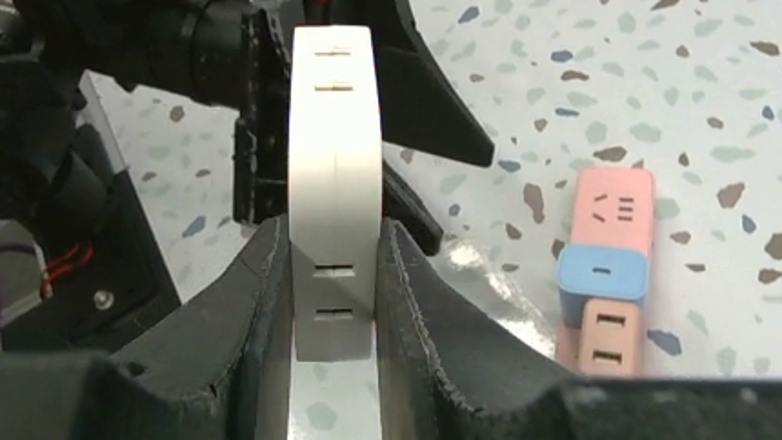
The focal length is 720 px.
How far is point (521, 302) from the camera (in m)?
0.423
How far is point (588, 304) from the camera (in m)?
0.338
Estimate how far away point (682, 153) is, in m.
0.452
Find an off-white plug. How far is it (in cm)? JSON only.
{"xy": [331, 180], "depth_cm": 12.4}
